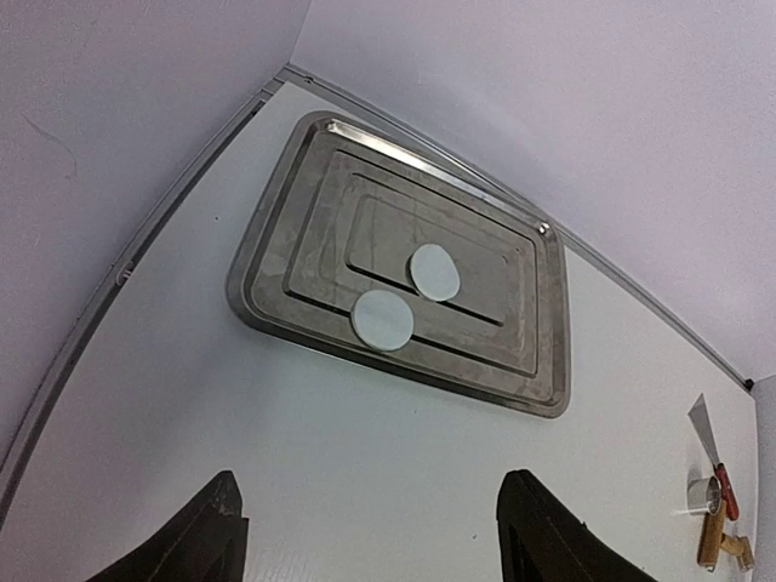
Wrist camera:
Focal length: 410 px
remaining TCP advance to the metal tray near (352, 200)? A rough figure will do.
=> Approx. 33 centimeters.
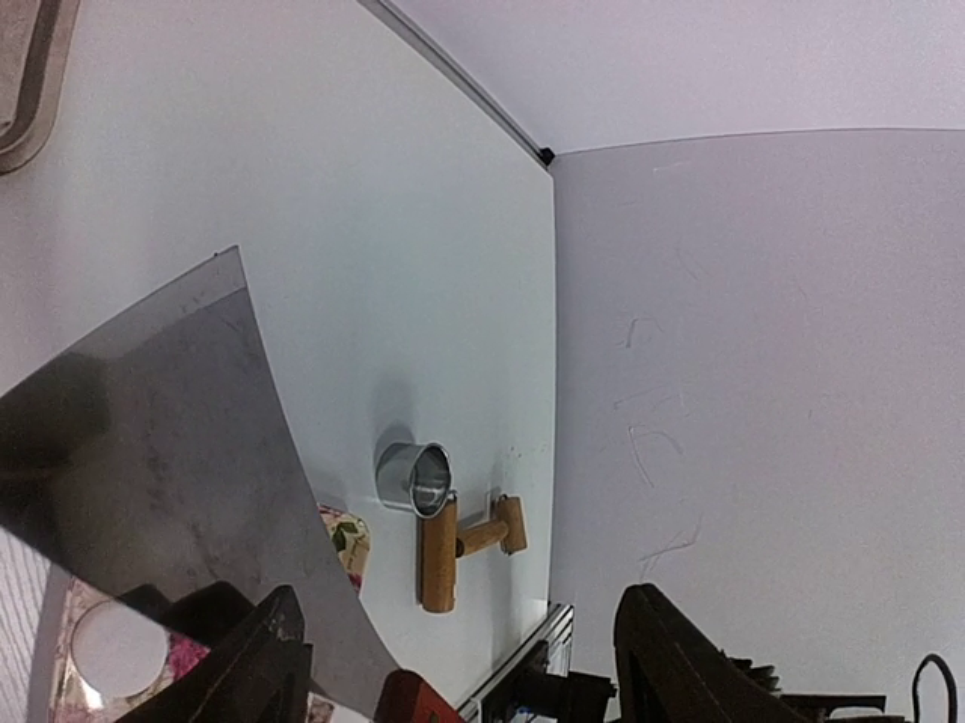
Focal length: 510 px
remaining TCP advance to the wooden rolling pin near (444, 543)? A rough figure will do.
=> Approx. 26 centimeters.
